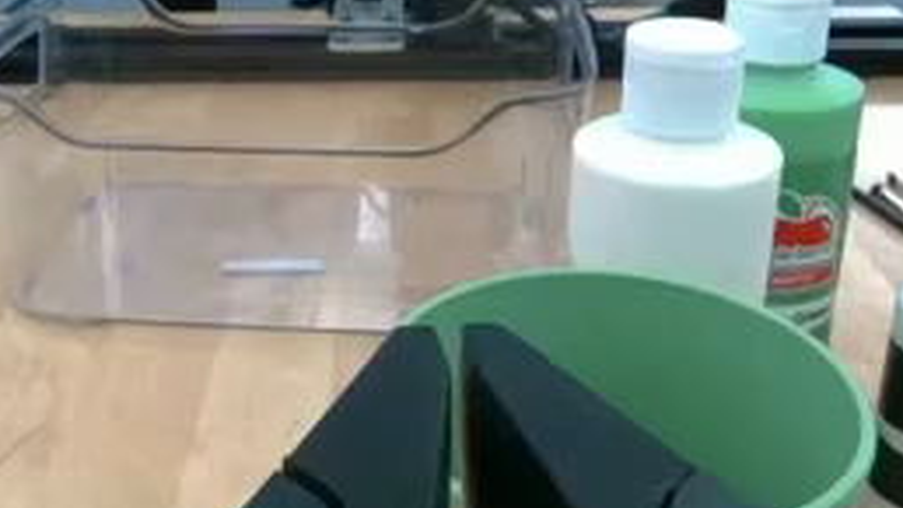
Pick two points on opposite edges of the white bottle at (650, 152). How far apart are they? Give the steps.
Real size ≈ 4.8 cm
Endpoints: (575, 144), (780, 167)
Apparent size = sqrt((780 - 575)^2 + (167 - 144)^2) = 206 px
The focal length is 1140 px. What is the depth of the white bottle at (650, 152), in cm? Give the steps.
Distance from the camera = focal length * real size / apparent size = 1140 * 4.8 / 206 = 26.6 cm
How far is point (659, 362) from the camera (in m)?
0.237
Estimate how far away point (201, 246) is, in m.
0.465
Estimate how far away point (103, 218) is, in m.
0.463
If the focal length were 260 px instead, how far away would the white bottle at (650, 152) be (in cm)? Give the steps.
Distance from the camera = focal length * real size / apparent size = 260 * 4.8 / 206 = 6.1 cm
